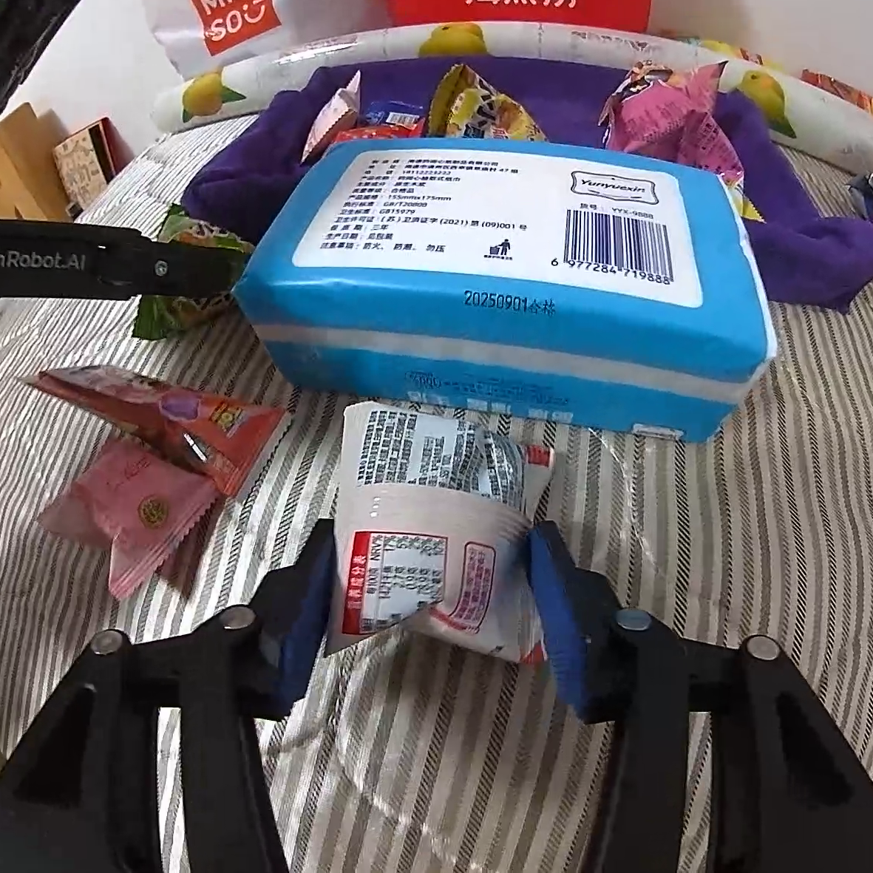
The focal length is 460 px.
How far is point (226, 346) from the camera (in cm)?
18.8
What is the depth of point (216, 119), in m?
0.351
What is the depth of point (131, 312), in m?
0.214
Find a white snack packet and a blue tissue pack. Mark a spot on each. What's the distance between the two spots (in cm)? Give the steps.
White snack packet: pixel (438, 497), depth ≈ 10.4 cm
Blue tissue pack: pixel (537, 280), depth ≈ 10.7 cm
Offset across the image ≈ 5.8 cm
Depth offset = 10.7 - 10.4 = 0.3 cm
Straight-line distance = √(offset across the image² + depth offset²) = √(5.8² + 0.3²) = 5.8 cm
